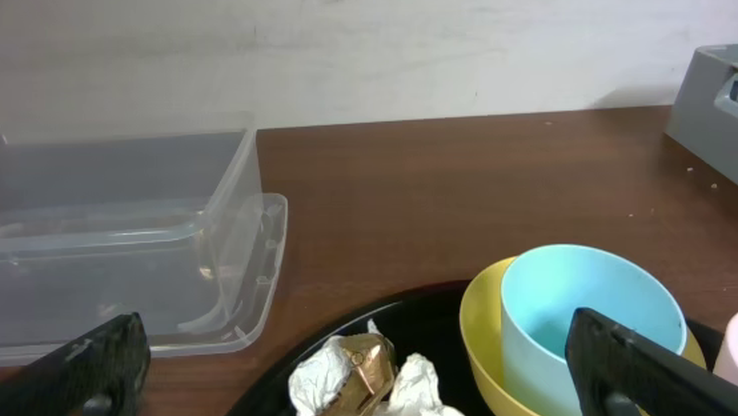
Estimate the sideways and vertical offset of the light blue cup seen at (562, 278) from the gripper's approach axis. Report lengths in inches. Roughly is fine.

right: 4 in, down: 3 in

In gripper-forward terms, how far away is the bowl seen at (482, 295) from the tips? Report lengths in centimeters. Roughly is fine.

14 cm

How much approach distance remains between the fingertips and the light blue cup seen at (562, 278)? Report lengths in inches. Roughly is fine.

5 in

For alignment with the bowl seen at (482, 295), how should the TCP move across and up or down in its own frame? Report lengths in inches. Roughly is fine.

right: 3 in, down: 4 in

